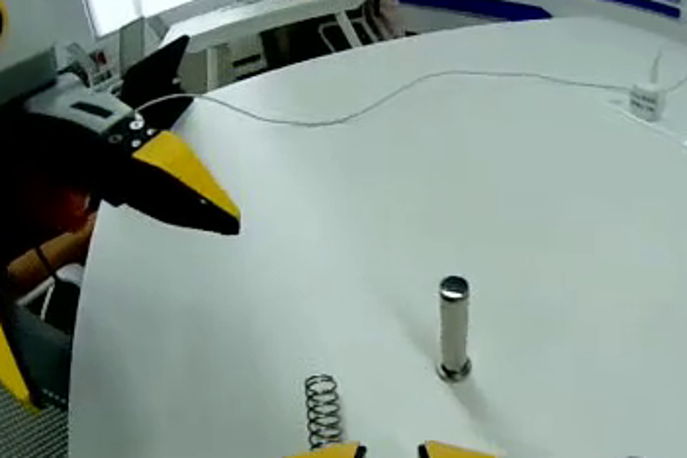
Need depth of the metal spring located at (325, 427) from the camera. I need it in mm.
170 mm or so.
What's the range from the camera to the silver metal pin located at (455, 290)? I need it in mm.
Estimated at 154 mm.
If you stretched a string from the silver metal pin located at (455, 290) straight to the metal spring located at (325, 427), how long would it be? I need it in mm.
They're about 85 mm apart.
